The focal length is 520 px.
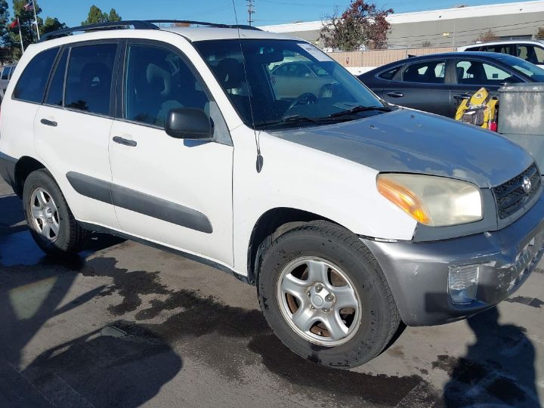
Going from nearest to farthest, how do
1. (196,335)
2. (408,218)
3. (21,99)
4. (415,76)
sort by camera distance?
1. (408,218)
2. (196,335)
3. (21,99)
4. (415,76)

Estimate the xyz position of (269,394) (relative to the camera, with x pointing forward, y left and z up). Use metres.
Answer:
(2.78, 0.01, -1.02)

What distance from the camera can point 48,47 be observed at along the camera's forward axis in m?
4.61

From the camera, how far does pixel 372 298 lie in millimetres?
2729

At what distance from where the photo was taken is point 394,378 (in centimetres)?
291

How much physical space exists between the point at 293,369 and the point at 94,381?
1129 millimetres

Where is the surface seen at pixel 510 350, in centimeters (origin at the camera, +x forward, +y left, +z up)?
(316, -143, -88)

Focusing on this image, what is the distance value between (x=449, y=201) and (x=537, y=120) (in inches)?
155

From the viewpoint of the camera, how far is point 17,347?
3.25 metres

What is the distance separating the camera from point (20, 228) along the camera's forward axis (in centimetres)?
566

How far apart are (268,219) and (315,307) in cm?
59

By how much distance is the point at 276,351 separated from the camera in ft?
10.5

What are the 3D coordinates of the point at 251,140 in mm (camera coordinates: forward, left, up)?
(3102, 120, 375)

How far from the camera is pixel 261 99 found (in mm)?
3438

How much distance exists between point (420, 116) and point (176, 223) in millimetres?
1927

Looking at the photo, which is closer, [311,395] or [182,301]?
[311,395]

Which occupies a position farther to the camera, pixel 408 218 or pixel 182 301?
pixel 182 301

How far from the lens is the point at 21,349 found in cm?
323

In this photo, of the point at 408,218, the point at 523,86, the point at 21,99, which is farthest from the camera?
the point at 523,86

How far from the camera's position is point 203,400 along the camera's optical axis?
9.00 feet

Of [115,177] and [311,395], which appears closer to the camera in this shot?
[311,395]

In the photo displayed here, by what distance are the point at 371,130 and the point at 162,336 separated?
189 centimetres

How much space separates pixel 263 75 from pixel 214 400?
219 cm
